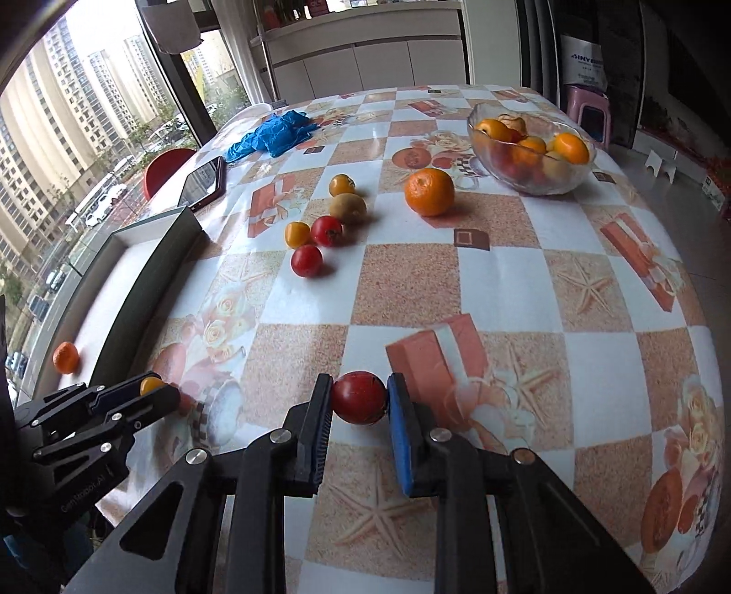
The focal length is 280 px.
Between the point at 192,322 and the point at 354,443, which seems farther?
the point at 192,322

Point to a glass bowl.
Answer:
(532, 180)

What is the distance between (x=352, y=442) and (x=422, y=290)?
9.6 centimetres

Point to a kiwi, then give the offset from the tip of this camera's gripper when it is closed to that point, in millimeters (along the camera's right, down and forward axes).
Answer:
[347,208], offset (-9, -113, 68)

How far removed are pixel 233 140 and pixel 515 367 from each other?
2.012ft

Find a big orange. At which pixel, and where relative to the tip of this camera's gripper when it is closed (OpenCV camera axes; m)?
(429, 191), offset (0.048, -0.121, 0.049)

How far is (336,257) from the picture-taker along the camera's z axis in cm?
19.6

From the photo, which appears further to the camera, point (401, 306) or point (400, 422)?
point (401, 306)

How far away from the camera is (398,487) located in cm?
11.1

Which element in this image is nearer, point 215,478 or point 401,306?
point 215,478

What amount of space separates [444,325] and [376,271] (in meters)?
0.058

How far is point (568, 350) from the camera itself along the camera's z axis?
0.410ft

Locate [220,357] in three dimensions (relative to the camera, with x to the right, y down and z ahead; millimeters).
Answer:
(-92, 31, 171)

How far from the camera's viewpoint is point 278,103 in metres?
1.140

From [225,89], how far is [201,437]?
74.18 inches

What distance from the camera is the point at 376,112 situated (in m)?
0.370

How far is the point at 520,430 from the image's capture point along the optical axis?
0.111 meters

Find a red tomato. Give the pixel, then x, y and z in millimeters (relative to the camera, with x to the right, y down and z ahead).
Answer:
(358, 398), at (0, 33, 107)

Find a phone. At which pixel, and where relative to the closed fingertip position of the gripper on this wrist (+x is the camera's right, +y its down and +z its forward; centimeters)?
(203, 183), offset (-23.1, -22.7, 20.9)

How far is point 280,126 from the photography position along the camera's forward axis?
337mm

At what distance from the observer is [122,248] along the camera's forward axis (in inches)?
12.29

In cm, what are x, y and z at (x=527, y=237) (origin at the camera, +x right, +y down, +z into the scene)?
(12.3, -5.4, 17.2)
